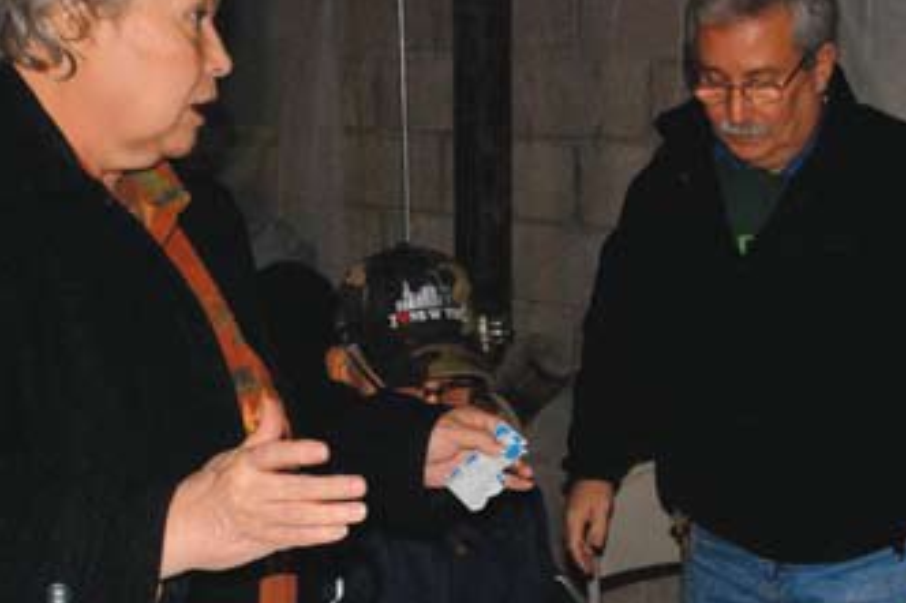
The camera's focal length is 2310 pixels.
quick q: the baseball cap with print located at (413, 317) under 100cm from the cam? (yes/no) no
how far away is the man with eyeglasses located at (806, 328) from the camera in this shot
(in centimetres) 294.9cm
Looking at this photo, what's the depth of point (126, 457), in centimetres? 209.0cm
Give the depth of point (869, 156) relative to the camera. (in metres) 2.952m
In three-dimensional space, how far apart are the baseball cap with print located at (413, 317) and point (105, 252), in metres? 0.415m
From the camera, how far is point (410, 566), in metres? 2.472m
